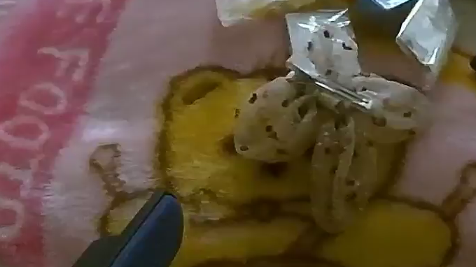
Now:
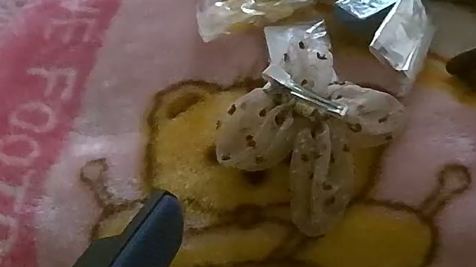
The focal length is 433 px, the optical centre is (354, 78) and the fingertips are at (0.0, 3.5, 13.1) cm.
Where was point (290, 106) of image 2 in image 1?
[314, 97]
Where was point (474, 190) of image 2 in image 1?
out of view
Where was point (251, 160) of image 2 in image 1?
[272, 151]
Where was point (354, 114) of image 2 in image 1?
[379, 108]
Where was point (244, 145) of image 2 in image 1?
[264, 135]
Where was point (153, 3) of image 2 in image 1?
out of view
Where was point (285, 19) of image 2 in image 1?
[307, 6]
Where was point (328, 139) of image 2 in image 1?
[352, 133]
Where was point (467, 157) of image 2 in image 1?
out of view
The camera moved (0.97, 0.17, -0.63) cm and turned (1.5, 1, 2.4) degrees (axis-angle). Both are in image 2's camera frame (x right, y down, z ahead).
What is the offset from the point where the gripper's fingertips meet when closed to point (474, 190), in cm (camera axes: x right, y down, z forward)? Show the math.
Match in image 1: out of view, so can't triangulate
Depth by eye ≈ 23.2 cm
Right of the camera ≈ 6.8 cm
Down from the camera ≈ 6.3 cm
Offset = (right, down, depth) − fingertips = (6.8, 6.3, 23.2) − (0.0, 3.5, 13.1) = (6.8, 2.8, 10.1) cm
Between the fingers? no
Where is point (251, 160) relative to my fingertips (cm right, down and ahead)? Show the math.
Match in image 1: (272, 151)
Lens distortion: too large to triangulate
Depth by eye ≈ 20.8 cm
Right of the camera ≈ -5.1 cm
Down from the camera ≈ 4.1 cm
Offset = (right, down, depth) − fingertips = (-5.1, 4.1, 20.8) − (0.0, 3.5, 13.1) = (-5.1, 0.6, 7.7) cm
Between the fingers? no
